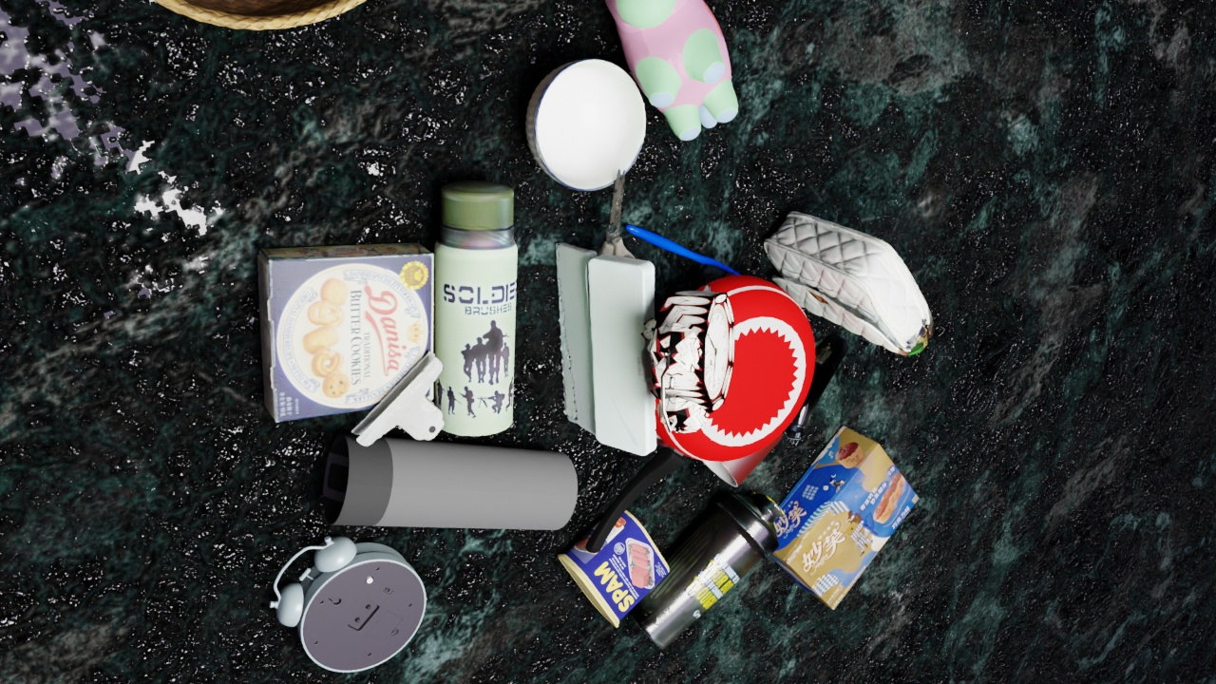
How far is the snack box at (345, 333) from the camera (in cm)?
77.2
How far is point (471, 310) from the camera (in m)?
0.774
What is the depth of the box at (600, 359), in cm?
86.5
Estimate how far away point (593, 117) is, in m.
0.787
